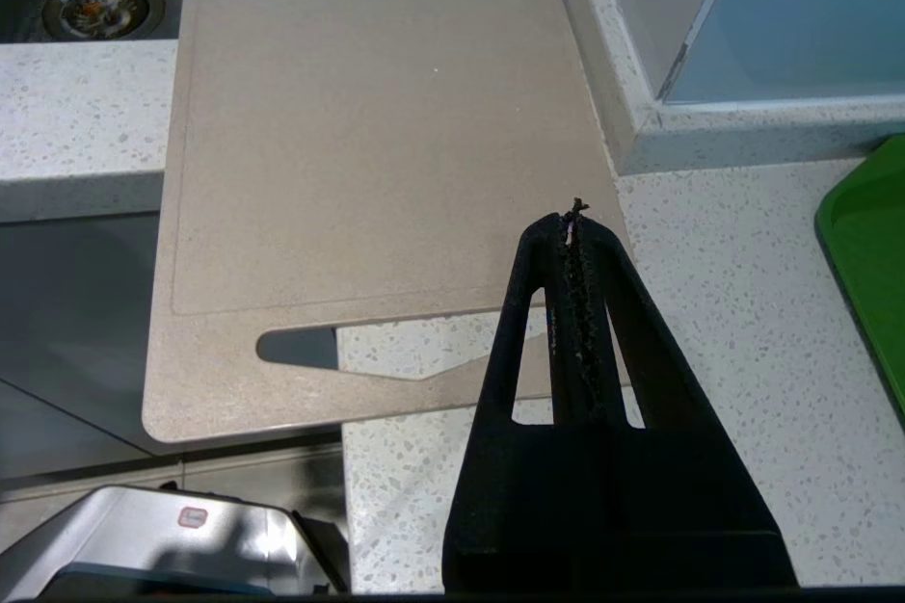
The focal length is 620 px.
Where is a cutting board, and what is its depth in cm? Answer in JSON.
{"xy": [385, 134], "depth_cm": 35.6}
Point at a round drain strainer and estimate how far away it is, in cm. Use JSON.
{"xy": [106, 7], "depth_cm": 63.7}
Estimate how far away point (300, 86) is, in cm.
36.1
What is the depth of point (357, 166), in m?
0.344
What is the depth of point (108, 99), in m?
0.342
